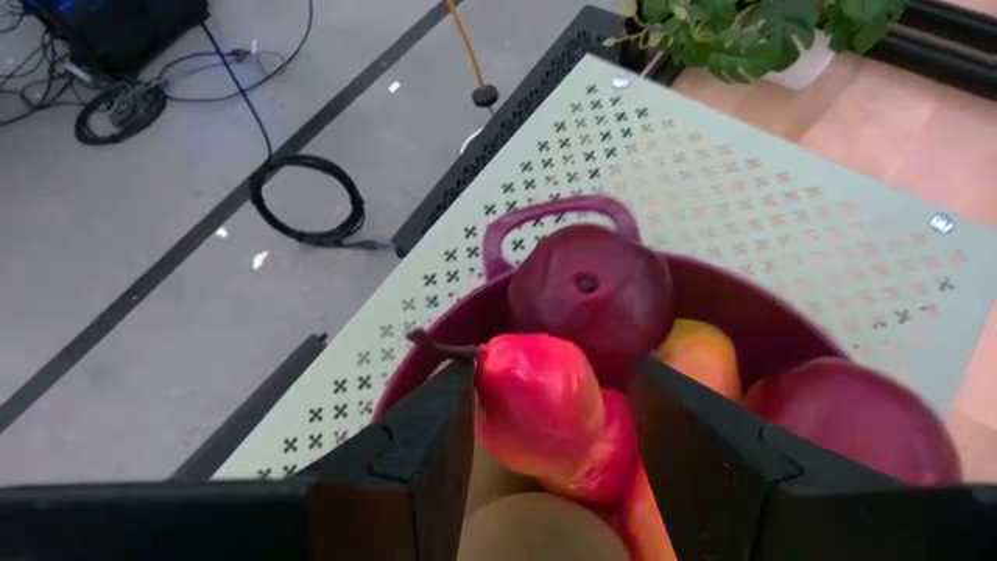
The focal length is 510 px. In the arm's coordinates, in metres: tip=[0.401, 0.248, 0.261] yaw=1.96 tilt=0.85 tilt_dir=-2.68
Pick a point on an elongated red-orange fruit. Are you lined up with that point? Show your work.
Elongated red-orange fruit: pixel (542, 409)
Where the gripper would land, going straight down: (549, 374)
Offset right in the image ≈ -0.002 m
Offset up in the image ≈ -0.009 m
Image right, in the arm's axes = (cos(yaw), sin(yaw)) = (cos(1.96), sin(1.96)) = (-0.379, 0.925)
Image up, in the arm's axes = (-sin(yaw), cos(yaw)) = (-0.925, -0.379)
Move = offset right × image right + offset up × image up = -0.002 × (-0.379, 0.925) + (-0.009) × (-0.925, -0.379) = (0.009, 0.002) m
Target = tip + move = (0.401, 0.248) + (0.009, 0.002) = (0.410, 0.250) m
Length of the move = √(0.009² + 0.002²) = 0.009 m
Lined up (within 0.02 m)? 0.009 < 0.02, so yes
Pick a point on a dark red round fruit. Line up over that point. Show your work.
Dark red round fruit: pixel (592, 296)
Where the gripper would land, going straight down: (549, 374)
Offset right in the image ≈ 0.012 m
Offset up in the image ≈ 0.020 m
Image right, in the arm's axes = (cos(yaw), sin(yaw)) = (cos(1.96), sin(1.96)) = (-0.379, 0.925)
Image up, in the arm's axes = (-sin(yaw), cos(yaw)) = (-0.925, -0.379)
Move = offset right × image right + offset up × image up = 0.012 × (-0.379, 0.925) + 0.020 × (-0.925, -0.379) = (-0.023, 0.004) m
Target = tip + move = (0.401, 0.248) + (-0.023, 0.004) = (0.378, 0.252) m
Length of the move = √((-0.023)² + 0.004²) = 0.023 m
Lined up to begin with (within 0.02 m)? 0.023 ≥ 0.02, so no
